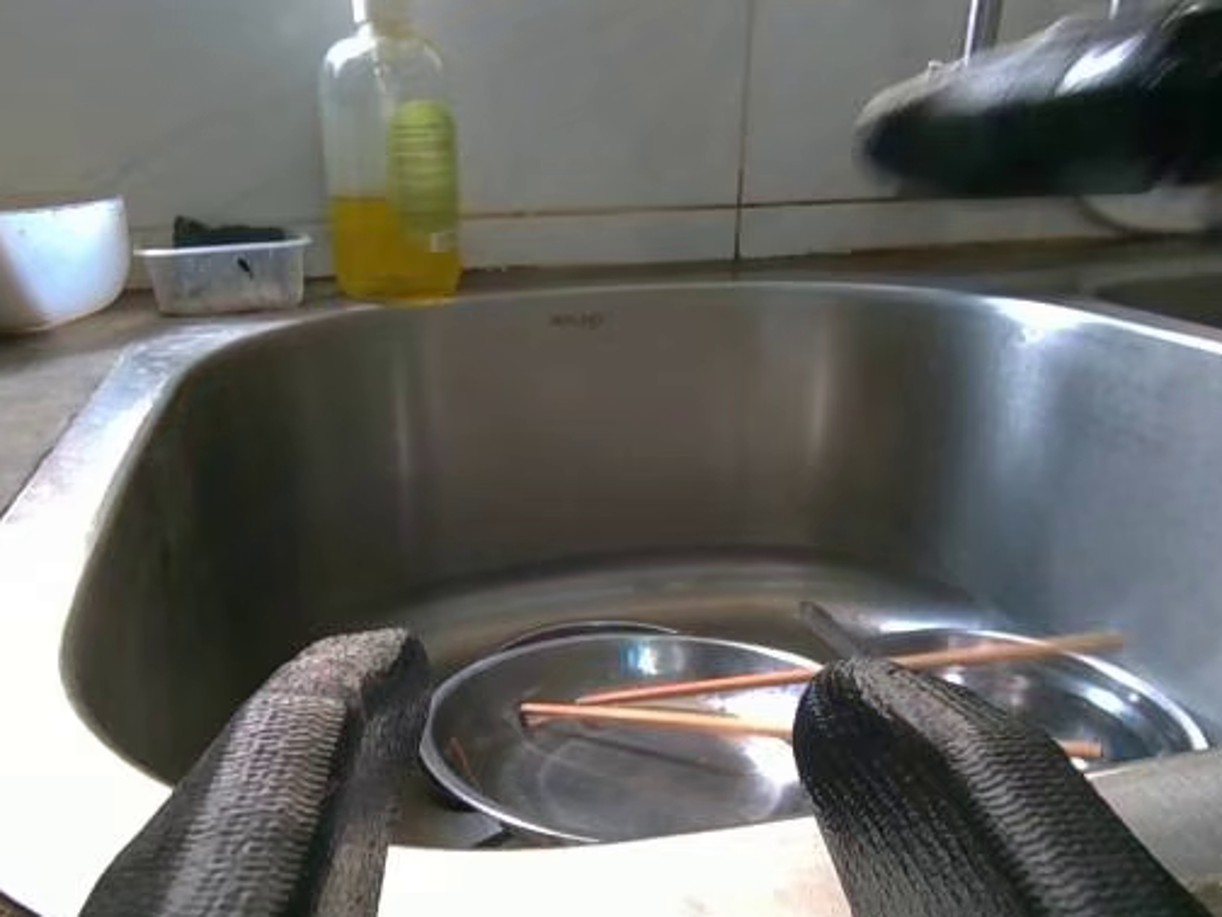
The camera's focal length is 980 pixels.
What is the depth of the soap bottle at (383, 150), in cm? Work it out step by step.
Physical size ≈ 6.7 cm
Edges: (326, 154), (454, 146)
Apparent size = √((454 − 326)² + (154 − 146)²) = 128 px
Depth = focal length × physical size ÷ apparent size = 980 × 6.7 ÷ 128 = 51.3 cm
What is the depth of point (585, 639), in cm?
48.1
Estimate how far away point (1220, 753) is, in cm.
14.7
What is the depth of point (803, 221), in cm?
63.0
